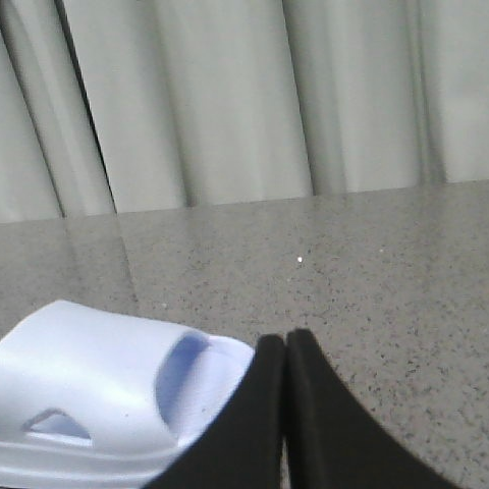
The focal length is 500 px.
### The slipper at pixel [90, 397] — left of the gripper or not?
Yes

### Going 0.05 meters along the direction the fingers point: short of the slipper at pixel [90, 397] still?
Yes

